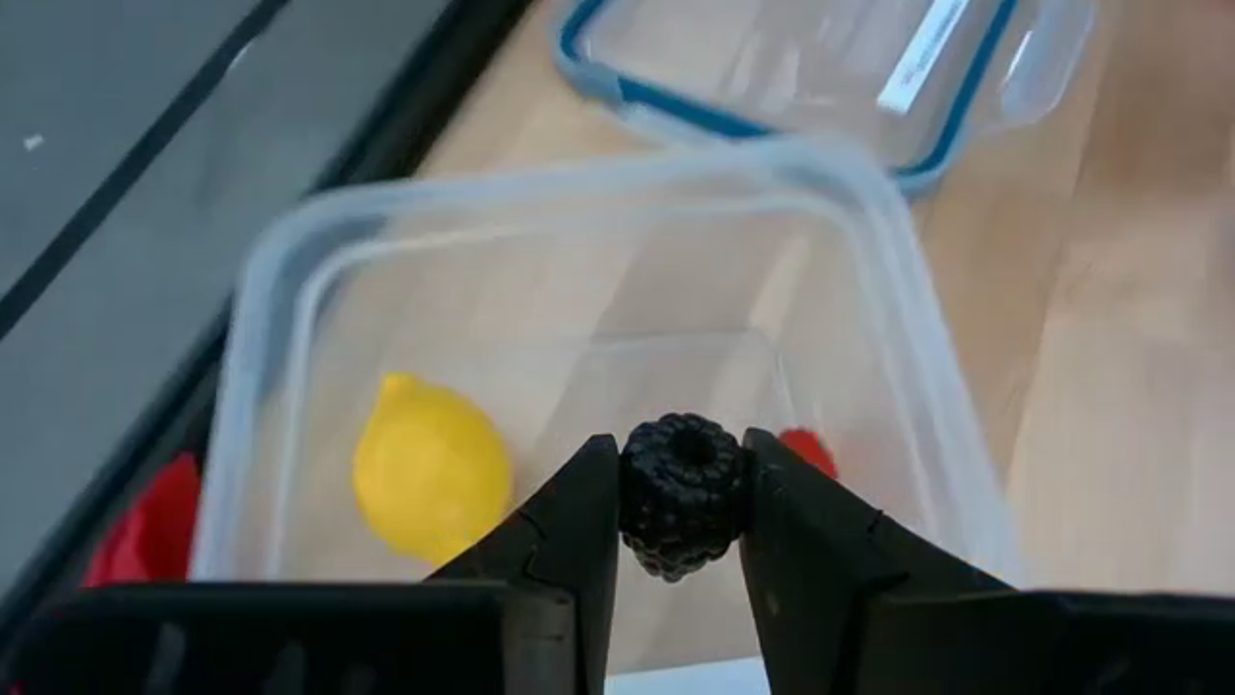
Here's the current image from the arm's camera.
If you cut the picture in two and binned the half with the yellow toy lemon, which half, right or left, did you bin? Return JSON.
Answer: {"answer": "left"}
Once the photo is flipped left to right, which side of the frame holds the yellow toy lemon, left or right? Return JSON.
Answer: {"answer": "right"}
